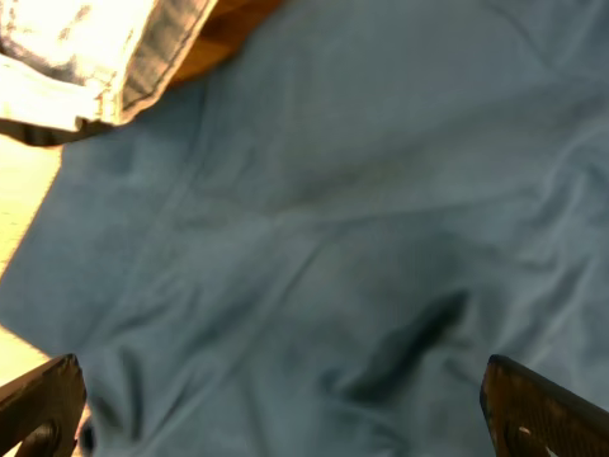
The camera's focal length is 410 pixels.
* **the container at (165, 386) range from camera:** not found
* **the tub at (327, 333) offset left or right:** no tub in this image
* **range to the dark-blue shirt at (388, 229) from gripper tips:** 189mm
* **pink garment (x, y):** no pink garment visible
